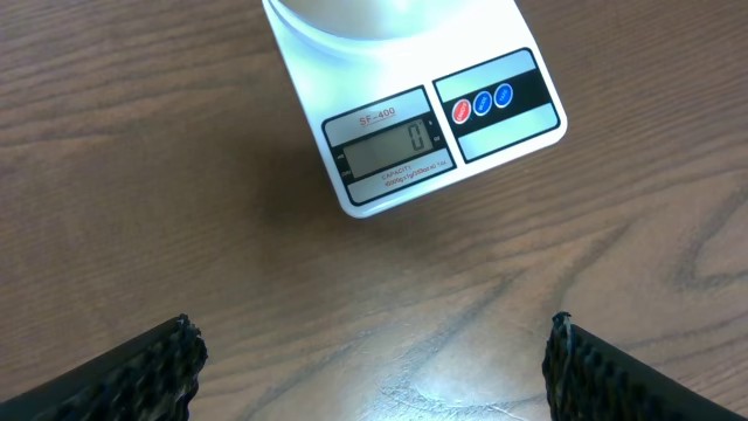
Centering the claw on the digital kitchen scale at (513,129) means moving it 8.5 cm right and 1.5 cm up.
The gripper is lined up with the grey LCD at (386,147) once it moves 0.6 cm right and 0.6 cm up.
